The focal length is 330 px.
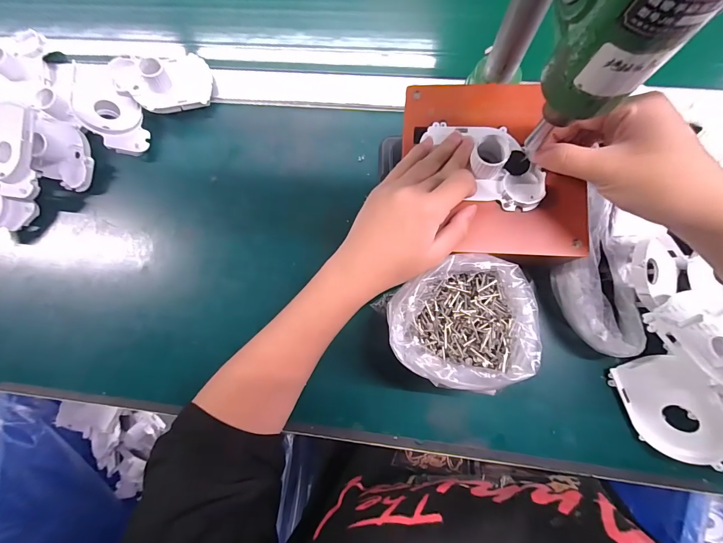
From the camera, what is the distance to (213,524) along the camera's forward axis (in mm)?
221

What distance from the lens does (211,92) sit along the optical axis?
0.383 m

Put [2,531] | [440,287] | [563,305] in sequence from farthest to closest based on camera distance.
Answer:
[2,531] > [563,305] > [440,287]

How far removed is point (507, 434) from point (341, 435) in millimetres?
157

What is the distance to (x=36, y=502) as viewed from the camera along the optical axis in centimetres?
51.1

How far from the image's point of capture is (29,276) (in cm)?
37.4

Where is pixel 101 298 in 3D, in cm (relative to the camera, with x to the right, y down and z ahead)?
(-28.1, 3.0, 36.1)

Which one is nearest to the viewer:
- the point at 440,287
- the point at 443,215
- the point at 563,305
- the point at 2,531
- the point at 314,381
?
the point at 443,215

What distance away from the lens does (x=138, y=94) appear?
37.0cm

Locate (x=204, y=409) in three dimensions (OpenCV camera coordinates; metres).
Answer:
(-0.128, 0.113, 0.272)

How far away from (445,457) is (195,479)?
0.711 ft

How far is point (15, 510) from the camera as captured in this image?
491 millimetres

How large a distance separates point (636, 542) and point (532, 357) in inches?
4.23

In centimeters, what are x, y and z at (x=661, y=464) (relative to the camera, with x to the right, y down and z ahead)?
(27.0, 17.3, 30.0)

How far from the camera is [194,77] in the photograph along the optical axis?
0.377 m

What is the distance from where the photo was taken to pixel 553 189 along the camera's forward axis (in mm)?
270

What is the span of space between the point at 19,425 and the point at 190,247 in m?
0.433

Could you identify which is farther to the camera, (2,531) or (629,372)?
(2,531)

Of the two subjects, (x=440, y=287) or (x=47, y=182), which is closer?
(x=440, y=287)

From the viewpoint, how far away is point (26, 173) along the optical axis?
0.348 metres

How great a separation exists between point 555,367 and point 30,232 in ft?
1.931

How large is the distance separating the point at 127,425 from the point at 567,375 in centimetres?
69.9

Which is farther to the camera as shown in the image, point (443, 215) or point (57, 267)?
point (57, 267)
